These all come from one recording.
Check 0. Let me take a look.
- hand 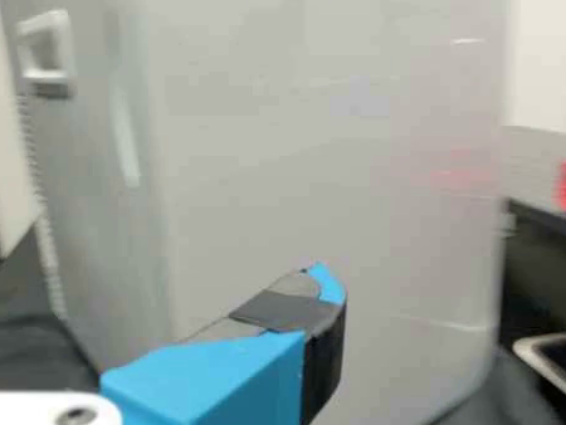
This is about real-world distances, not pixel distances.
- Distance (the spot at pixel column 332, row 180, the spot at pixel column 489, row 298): 18.5 centimetres.
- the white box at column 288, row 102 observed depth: 29.3 centimetres.
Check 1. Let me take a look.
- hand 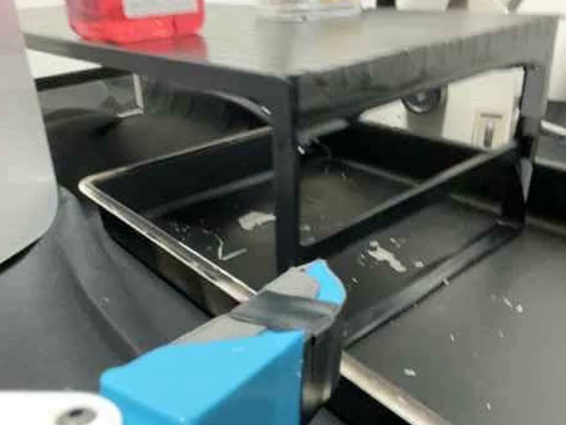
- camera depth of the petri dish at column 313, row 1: 42.4 centimetres.
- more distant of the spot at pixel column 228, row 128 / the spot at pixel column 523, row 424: The spot at pixel column 228, row 128.
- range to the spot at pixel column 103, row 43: 34.8 centimetres.
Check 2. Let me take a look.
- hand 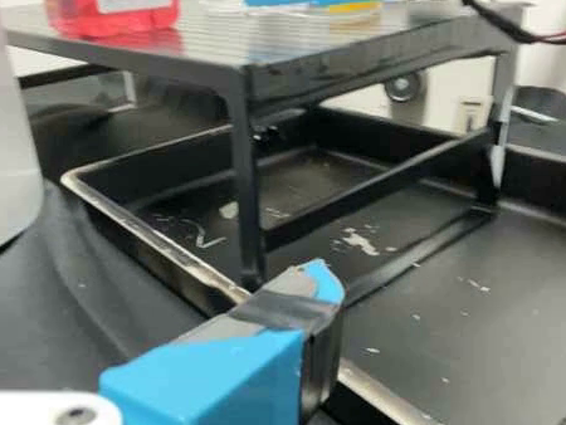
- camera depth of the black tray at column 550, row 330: 32.1 centimetres.
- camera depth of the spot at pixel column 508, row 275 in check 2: 37.0 centimetres.
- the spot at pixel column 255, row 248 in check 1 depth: 42.3 centimetres.
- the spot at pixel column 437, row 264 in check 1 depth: 38.7 centimetres.
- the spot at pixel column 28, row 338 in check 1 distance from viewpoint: 32.5 centimetres.
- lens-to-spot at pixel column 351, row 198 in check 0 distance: 32.9 centimetres.
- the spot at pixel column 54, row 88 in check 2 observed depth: 79.4 centimetres.
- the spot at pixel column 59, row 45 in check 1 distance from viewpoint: 38.3 centimetres.
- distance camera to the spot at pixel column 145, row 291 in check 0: 32.0 centimetres.
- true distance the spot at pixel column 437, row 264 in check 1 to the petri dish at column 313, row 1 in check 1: 21.2 centimetres.
